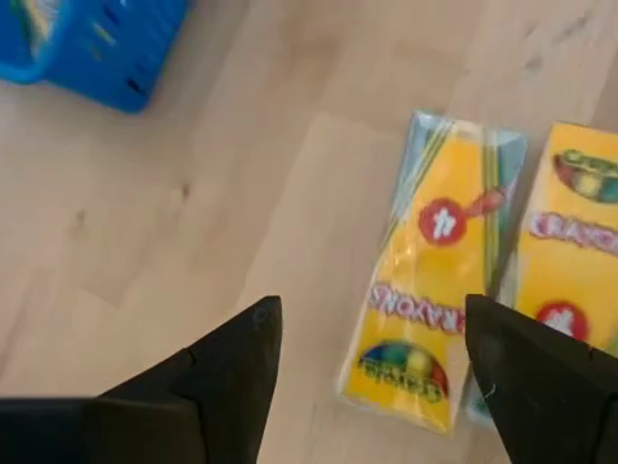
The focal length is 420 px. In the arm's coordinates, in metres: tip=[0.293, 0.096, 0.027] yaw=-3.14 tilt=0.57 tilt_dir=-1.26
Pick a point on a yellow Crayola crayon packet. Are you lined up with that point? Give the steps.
Yellow Crayola crayon packet: pixel (407, 361)
Spot straight below the gripper: (379, 309)
Gap right in the image ≈ 0.008 m
Gap up in the image ≈ -0.016 m
Image right, in the arm's axes = (cos(yaw), sin(yaw)) = (cos(-3.14), sin(-3.14)) = (-1.000, -0.002)
Image up, in the arm's axes = (-sin(yaw), cos(yaw)) = (0.002, -1.000)
Move = gap right · image right + gap up · image up = 0.008 · (-1.000, -0.002) + (-0.016) · (0.002, -1.000) = (-0.008, 0.016) m
Target = tip + move = (0.293, 0.096) + (-0.008, 0.016) = (0.285, 0.112) m
Distance to move = √((-0.008)² + 0.016²) = 0.018 m
Lined up (within 0.02 m)? 0.018 < 0.02, so yes
